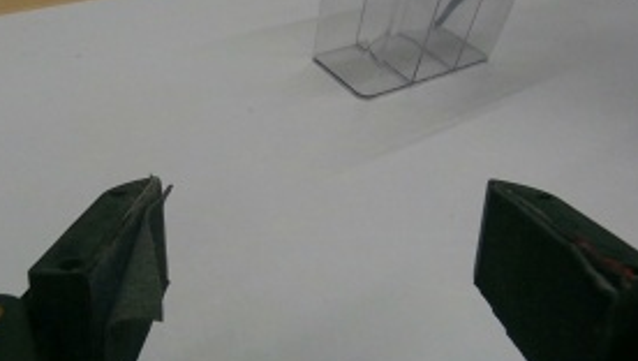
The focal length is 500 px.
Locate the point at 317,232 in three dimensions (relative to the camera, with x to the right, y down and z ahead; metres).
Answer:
(-0.001, 0.024, 0.235)

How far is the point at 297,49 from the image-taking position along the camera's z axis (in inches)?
14.09

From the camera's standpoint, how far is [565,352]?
0.08 meters

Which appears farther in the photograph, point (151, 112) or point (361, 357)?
point (151, 112)

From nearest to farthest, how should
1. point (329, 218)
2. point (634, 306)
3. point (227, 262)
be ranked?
1. point (634, 306)
2. point (227, 262)
3. point (329, 218)

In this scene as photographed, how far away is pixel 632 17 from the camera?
1.615ft

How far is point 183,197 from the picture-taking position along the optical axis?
23.6 cm

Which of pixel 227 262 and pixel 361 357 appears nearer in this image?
pixel 361 357

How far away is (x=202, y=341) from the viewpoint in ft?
0.61

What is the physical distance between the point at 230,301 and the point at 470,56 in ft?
0.84

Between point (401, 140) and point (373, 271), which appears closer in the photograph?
point (373, 271)

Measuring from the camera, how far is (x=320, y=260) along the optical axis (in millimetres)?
223

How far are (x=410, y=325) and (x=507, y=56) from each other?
0.27 m

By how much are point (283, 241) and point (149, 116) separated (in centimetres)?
11.3

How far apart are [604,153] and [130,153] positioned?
28.0cm

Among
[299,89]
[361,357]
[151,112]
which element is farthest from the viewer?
[299,89]

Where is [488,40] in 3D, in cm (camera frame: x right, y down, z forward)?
(11.8, -9.9, 36.7)

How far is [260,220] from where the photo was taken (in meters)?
0.23

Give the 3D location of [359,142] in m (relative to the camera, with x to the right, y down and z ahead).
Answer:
(0.022, -0.022, 0.291)

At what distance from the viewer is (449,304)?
0.716 ft

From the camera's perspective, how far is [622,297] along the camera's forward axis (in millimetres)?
71

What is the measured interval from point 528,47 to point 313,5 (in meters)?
0.17

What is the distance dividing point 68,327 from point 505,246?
0.08 metres
